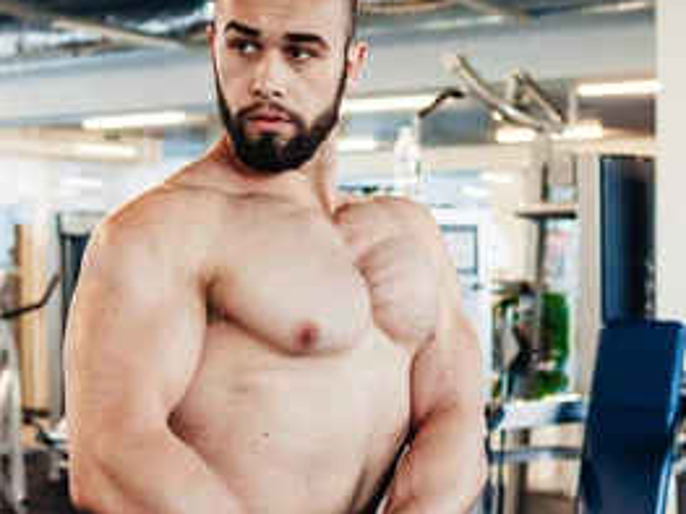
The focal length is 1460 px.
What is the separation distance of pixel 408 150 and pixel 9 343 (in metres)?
2.31

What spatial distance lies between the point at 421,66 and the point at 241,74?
7175 mm

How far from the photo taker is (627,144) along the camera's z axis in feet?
43.4

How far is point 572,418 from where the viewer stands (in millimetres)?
4110

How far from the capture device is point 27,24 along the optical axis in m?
8.47

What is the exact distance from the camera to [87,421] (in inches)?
55.9

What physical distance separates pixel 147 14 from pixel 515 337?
3188mm

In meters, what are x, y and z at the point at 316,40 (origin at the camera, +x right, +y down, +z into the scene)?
(-0.03, -0.22, 1.50)

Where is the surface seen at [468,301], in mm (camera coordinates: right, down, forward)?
(344, 124, 4104)

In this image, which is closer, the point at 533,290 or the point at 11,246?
the point at 533,290

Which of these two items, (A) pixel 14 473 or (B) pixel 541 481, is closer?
(A) pixel 14 473

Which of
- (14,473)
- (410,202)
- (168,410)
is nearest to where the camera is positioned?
(168,410)

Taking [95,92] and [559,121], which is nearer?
[559,121]

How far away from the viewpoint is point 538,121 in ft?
17.4

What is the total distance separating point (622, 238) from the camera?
4.96 metres

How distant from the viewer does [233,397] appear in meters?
1.50

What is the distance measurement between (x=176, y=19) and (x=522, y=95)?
3020 mm

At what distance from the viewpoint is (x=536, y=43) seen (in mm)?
8272

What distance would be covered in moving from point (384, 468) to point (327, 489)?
10 centimetres

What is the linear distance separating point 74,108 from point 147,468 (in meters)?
8.34

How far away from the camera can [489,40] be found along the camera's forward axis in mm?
8429

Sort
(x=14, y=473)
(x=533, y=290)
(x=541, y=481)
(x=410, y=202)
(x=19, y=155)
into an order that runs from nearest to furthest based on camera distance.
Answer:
(x=410, y=202) < (x=533, y=290) < (x=14, y=473) < (x=541, y=481) < (x=19, y=155)

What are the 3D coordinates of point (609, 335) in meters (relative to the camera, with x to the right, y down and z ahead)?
(0.69, 0.20, 3.88)
